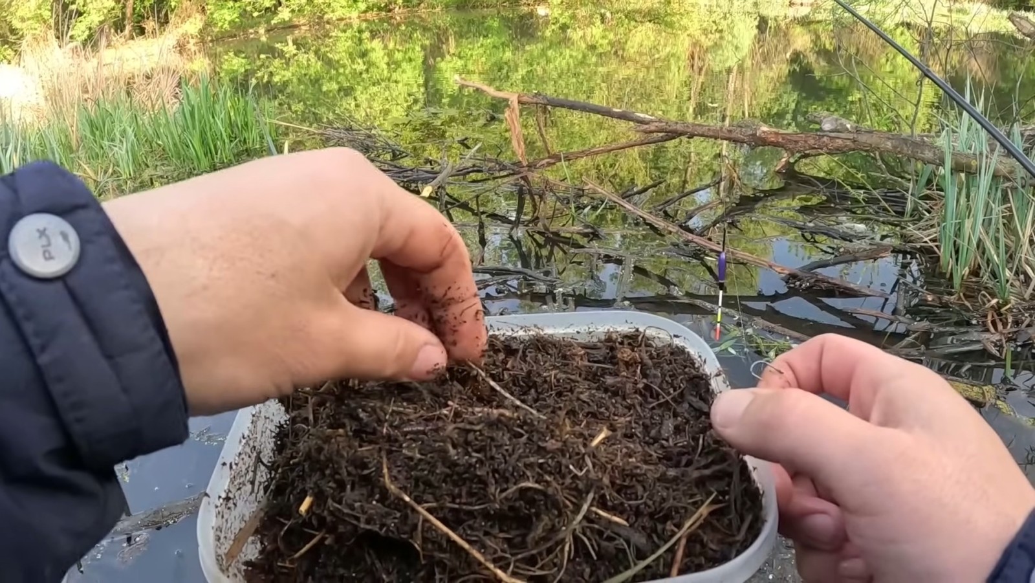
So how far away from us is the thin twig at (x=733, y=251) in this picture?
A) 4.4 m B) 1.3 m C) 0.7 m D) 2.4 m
D
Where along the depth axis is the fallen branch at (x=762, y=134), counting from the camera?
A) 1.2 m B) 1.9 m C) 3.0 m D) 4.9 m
C
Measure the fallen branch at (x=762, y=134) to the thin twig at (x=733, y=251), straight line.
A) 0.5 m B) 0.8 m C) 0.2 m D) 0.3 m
B
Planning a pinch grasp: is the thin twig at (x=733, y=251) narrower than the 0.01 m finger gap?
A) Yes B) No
B
